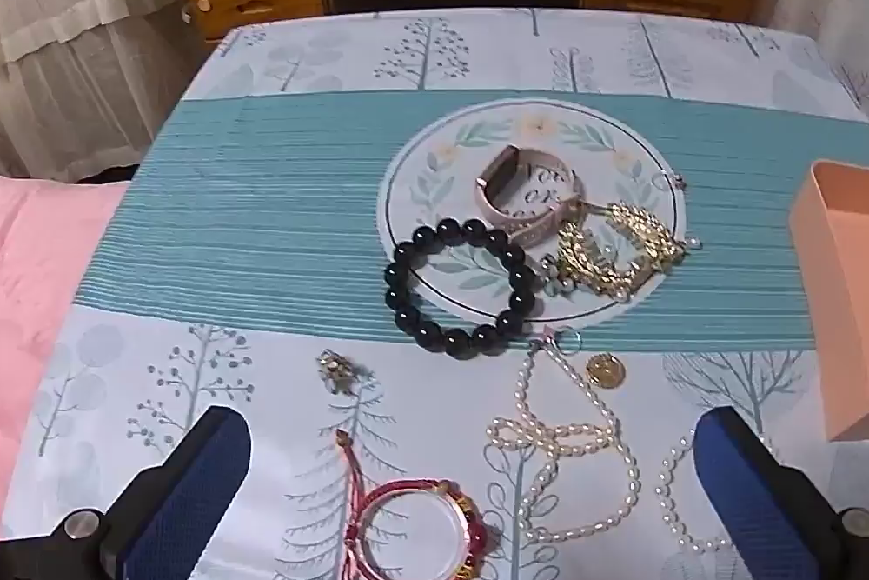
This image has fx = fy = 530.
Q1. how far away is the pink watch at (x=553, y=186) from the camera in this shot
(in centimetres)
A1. 36.1 cm.

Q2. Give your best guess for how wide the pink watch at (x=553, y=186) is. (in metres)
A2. 0.060 m.

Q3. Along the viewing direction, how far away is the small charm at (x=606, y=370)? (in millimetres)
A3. 274 mm.

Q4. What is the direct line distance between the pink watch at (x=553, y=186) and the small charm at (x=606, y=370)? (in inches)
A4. 5.5 in.

